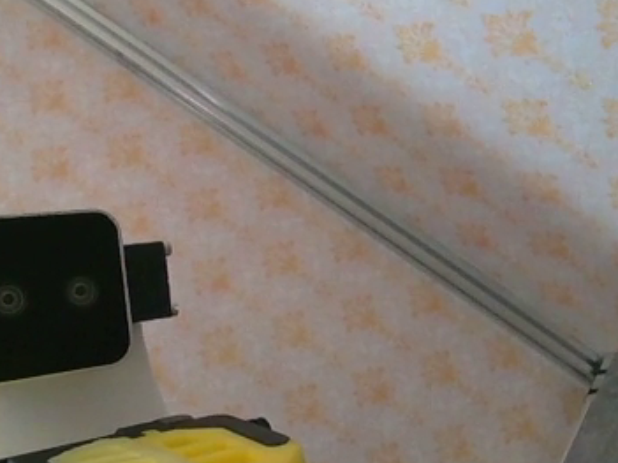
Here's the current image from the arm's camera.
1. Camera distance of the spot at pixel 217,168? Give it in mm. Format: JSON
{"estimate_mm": 912}
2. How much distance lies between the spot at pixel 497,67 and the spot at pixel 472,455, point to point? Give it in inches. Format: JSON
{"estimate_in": 19.0}
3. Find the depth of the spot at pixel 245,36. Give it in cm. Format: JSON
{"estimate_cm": 79.9}
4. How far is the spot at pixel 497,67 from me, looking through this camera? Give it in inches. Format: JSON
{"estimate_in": 25.3}
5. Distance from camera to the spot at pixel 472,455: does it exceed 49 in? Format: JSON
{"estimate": false}
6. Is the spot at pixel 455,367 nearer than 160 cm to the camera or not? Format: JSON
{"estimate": true}
